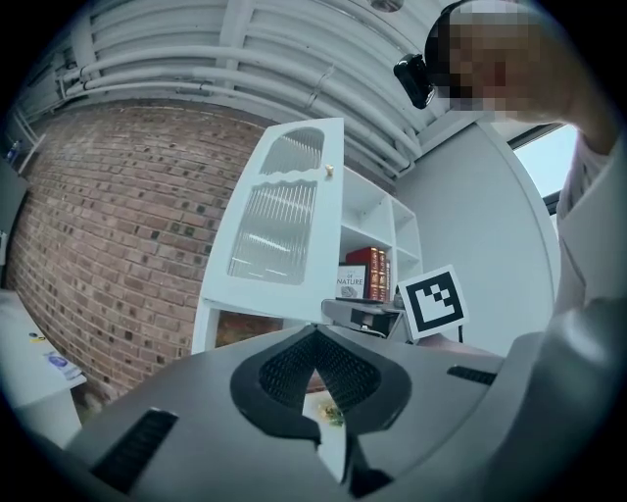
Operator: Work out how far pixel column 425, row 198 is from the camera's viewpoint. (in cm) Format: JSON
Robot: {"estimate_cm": 112.3}
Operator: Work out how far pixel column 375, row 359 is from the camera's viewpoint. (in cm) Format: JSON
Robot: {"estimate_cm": 6.1}
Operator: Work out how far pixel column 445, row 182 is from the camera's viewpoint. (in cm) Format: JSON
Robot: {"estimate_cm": 96.2}
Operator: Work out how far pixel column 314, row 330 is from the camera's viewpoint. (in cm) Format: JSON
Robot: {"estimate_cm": 9.9}
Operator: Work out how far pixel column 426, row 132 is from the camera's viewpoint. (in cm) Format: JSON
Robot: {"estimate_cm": 99.1}
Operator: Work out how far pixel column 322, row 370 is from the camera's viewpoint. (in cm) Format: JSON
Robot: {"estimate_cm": 9.1}
